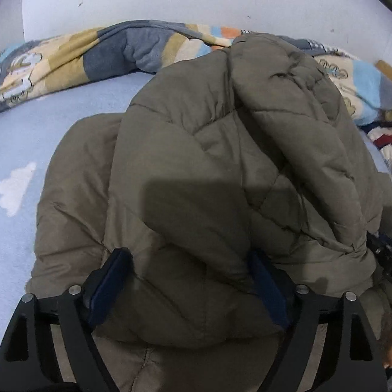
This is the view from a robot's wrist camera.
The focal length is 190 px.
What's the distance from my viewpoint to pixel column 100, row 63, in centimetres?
Close to 27.8 cm.

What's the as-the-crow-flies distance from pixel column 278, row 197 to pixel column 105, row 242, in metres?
The distance is about 0.111 m.

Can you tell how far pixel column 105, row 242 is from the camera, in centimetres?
Its depth is about 10.1 cm.

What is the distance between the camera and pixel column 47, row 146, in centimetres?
Somewhere near 20.0 cm.

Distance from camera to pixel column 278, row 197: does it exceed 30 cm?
No

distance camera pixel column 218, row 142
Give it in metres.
Roughly 0.107 m from the viewpoint.

